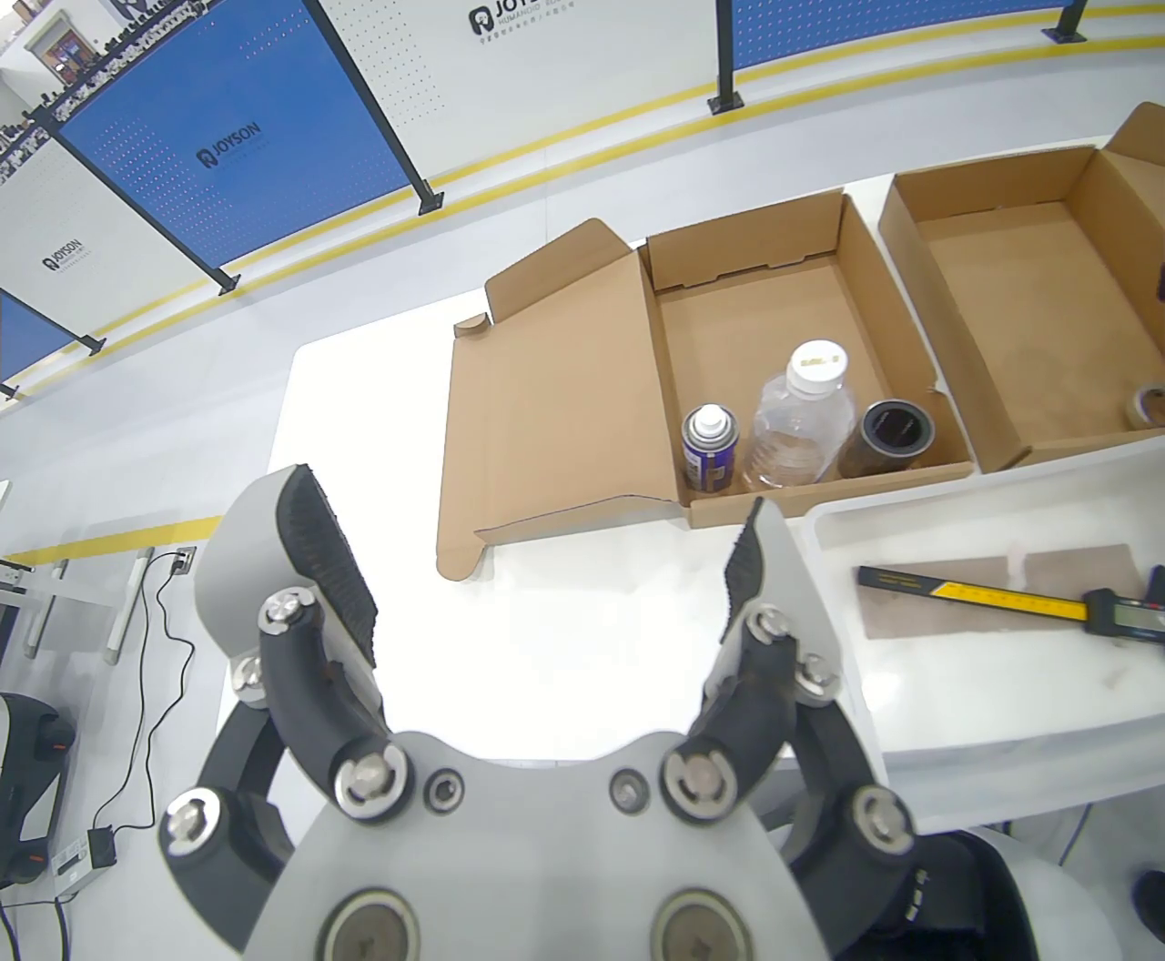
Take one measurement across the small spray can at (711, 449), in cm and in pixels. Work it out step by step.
Real size ≈ 4.2 cm
Endpoints: (683, 449), (735, 449)
Apparent size = 735 - 683 = 52 px
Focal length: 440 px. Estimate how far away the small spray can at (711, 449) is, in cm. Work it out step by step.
Distance = focal length · real size / apparent size = 440 · 4.2 / 52 = 35.5 cm
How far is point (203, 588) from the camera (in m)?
0.086
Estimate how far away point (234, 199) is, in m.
2.208
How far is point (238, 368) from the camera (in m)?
2.163
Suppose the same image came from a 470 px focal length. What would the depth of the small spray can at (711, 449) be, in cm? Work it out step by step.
Distance = focal length · real size / apparent size = 470 · 4.2 / 52 = 38.0 cm
